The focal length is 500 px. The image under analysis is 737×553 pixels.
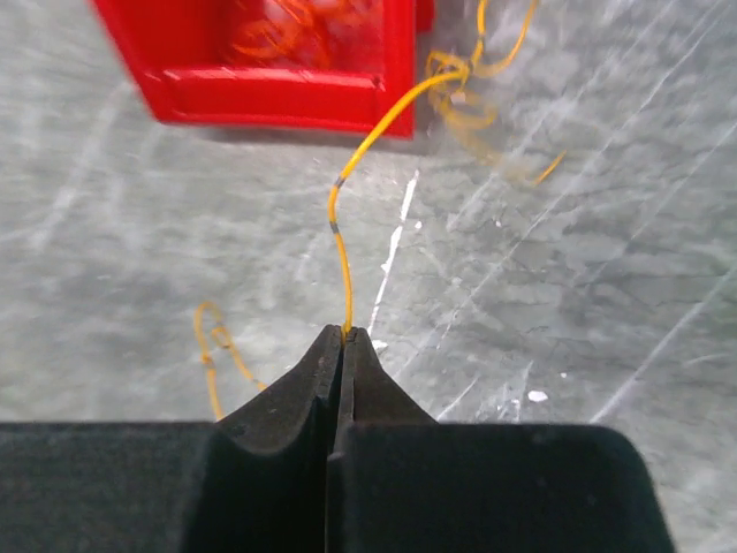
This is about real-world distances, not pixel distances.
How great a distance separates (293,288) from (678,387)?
7.21 inches

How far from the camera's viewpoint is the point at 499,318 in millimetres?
233

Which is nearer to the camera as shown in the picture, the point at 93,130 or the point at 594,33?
the point at 594,33

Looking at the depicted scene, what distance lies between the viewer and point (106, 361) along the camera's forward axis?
10.88 inches

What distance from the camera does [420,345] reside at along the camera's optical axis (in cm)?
24.2

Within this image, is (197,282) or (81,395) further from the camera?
(81,395)

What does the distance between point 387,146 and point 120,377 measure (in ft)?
0.630

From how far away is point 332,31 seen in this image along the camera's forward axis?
23.4 centimetres

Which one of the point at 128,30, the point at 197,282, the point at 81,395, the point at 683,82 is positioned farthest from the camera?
the point at 81,395

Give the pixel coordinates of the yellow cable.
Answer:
(347,283)

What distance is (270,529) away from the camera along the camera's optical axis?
0.052 m

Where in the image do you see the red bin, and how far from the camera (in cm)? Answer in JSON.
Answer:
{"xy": [270, 86], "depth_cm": 20.3}

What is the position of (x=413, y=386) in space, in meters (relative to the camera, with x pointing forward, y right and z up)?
(0.244, 0.022, -0.053)

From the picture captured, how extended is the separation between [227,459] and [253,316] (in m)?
0.225

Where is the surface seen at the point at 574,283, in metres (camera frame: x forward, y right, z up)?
(0.226, 0.093, -0.003)

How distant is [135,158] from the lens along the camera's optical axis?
0.263 metres

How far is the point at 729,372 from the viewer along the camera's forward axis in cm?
21.6

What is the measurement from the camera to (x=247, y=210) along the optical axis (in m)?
0.253

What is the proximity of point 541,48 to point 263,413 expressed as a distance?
0.207 metres
